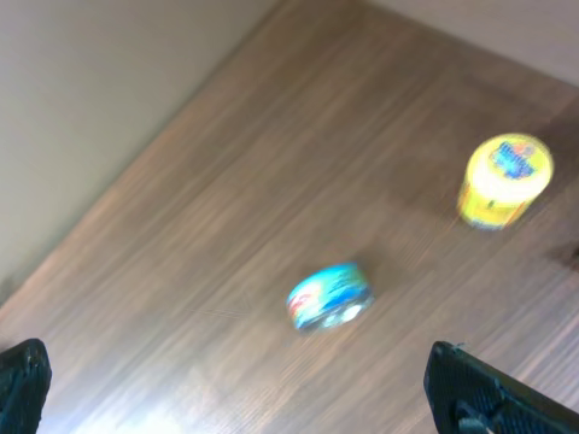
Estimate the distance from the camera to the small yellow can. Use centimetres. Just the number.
30.9
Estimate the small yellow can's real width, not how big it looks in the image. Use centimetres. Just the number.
5.8
